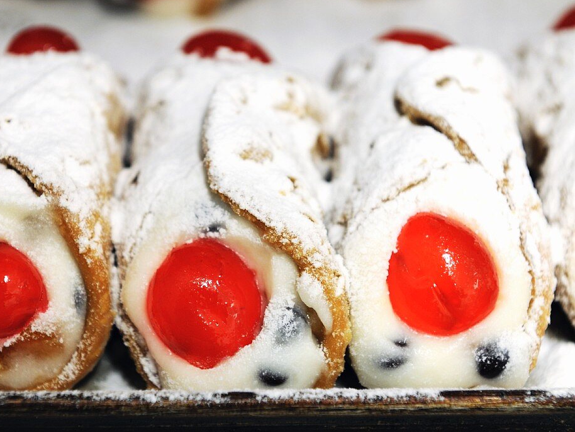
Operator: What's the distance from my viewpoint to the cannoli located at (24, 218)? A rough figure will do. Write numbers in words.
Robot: Seven inches.
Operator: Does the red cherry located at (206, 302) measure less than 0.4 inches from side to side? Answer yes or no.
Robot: No.
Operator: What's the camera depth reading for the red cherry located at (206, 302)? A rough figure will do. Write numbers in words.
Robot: Seven inches.
